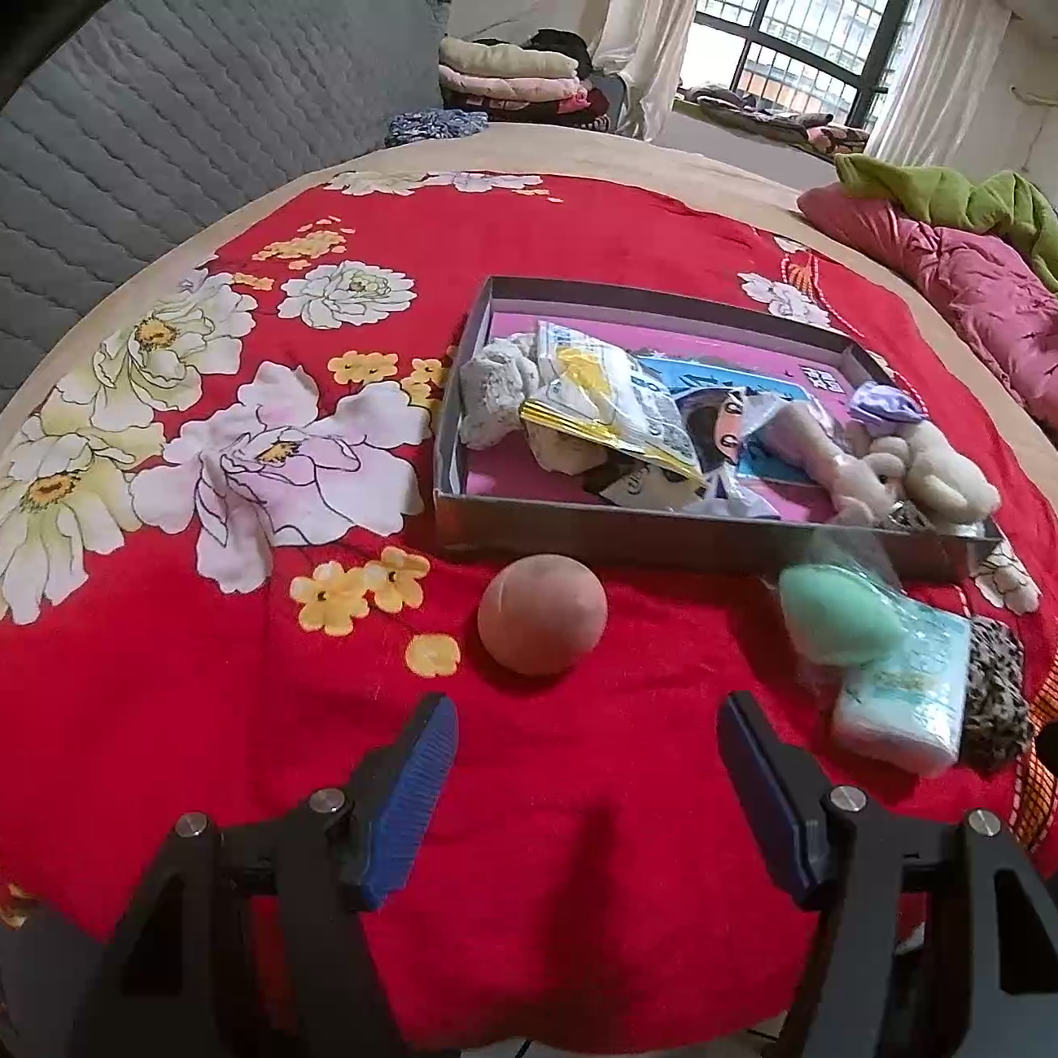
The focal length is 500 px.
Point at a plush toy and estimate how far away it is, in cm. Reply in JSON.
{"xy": [935, 477], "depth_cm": 19.2}
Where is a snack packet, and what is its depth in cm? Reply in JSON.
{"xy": [609, 408], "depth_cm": 18.7}
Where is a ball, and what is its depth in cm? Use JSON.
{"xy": [542, 615], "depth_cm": 15.1}
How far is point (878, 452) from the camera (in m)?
0.23
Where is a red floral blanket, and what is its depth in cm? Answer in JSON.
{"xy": [190, 733], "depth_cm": 12.5}
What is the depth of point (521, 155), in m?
0.73
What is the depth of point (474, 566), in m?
0.18
